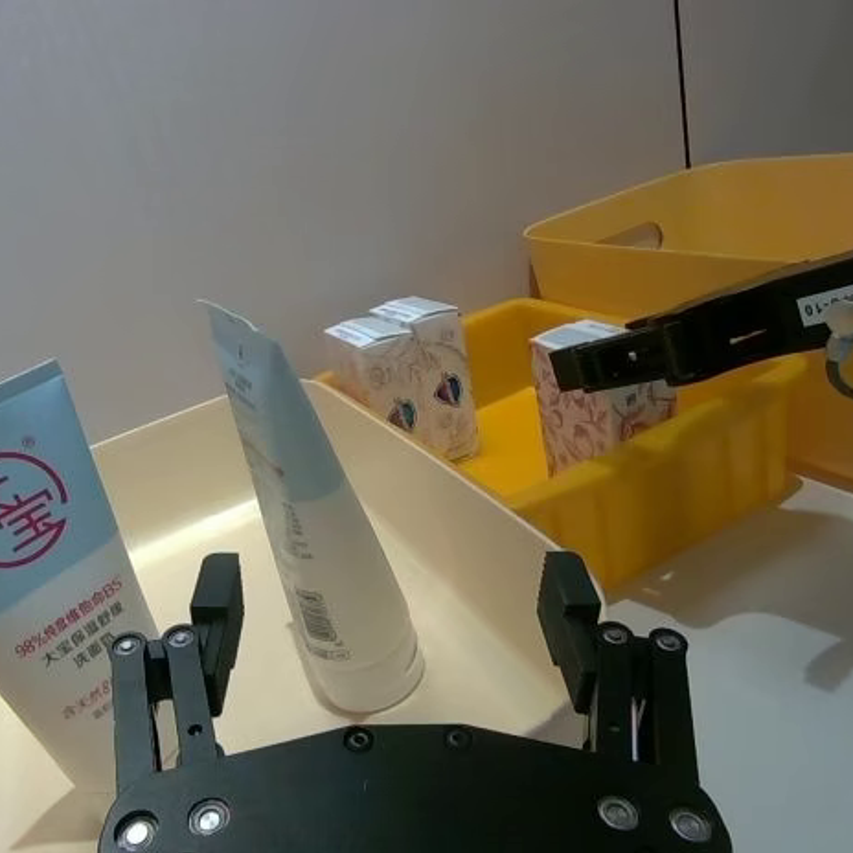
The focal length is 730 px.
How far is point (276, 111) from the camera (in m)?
0.44
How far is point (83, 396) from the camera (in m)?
0.45
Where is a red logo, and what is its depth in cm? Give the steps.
Pixel: (4, 497)
Endpoints: (5, 453), (5, 567)
Apparent size = 567 - 453 = 114 px
Physical size: about 3.8 cm
Distance from the camera = focal length * physical size / apparent size = 730 * 3.8 / 114 = 24.3 cm
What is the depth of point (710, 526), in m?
0.35
